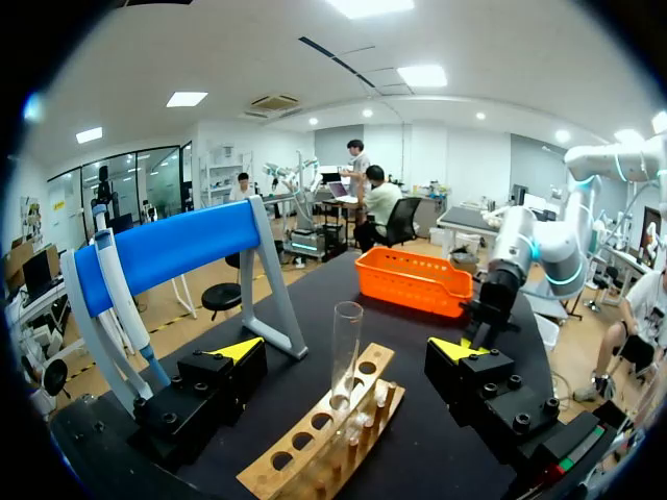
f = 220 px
[request] the depth at the tube @ [344, 355]? Roughly is fine.
[reply] 0.16 m
[request] the depth at the surface at [396, 282]? Roughly is fine.
[reply] 0.50 m
[request] the depth at the surface at [266, 429]? Roughly is fine.
[reply] 0.22 m
